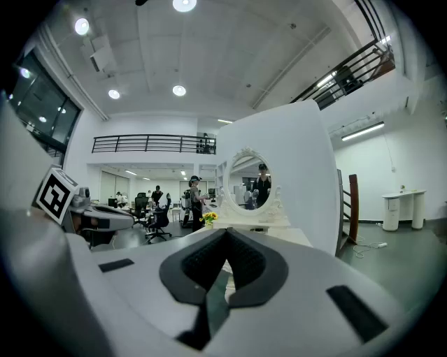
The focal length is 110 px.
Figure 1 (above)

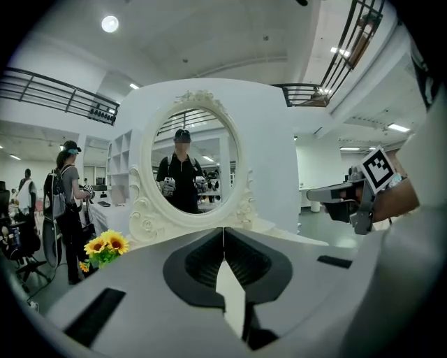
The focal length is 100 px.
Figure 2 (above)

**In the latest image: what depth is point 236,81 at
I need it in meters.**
0.95 m.

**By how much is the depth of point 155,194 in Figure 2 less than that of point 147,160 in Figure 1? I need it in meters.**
3.29 m.

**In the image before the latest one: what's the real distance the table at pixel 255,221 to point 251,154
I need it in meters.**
0.67 m.

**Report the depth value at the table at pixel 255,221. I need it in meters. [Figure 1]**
0.94 m.

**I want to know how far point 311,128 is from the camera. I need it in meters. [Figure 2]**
2.59 m.

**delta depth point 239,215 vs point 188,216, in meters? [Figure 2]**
0.14 m.

